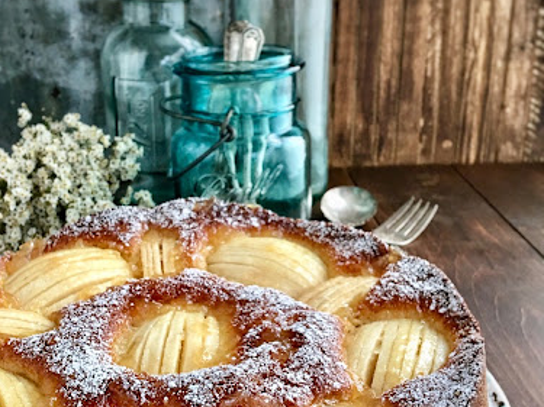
point column 446, row 244 camera depth	93.3 cm
line length the white flower sprig at pixel column 45, row 181 to the silver fork at pixel column 406, row 222	24.4 cm
lens-to-clear glass jar at pixel column 148, row 68 distance	95.9 cm
